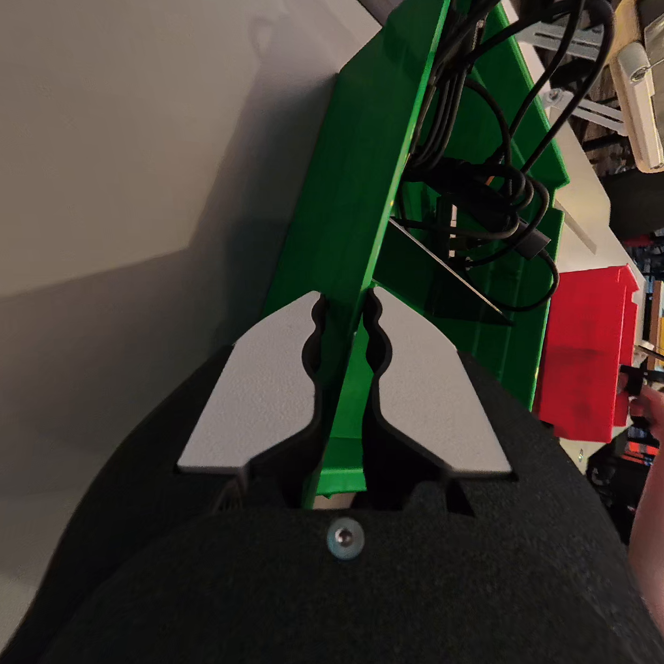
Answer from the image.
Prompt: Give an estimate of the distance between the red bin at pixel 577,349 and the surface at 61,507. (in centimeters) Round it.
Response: They're about 65 centimeters apart.

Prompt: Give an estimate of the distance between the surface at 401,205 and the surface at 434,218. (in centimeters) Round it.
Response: They're about 4 centimeters apart.

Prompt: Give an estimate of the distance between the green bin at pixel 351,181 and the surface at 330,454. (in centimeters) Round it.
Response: They're about 16 centimeters apart.

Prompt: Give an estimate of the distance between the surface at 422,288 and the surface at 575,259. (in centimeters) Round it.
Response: They're about 61 centimeters apart.

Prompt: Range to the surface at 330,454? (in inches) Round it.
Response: Roughly 8 inches from the viewpoint.

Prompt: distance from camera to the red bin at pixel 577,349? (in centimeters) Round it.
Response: 52 centimeters or so.

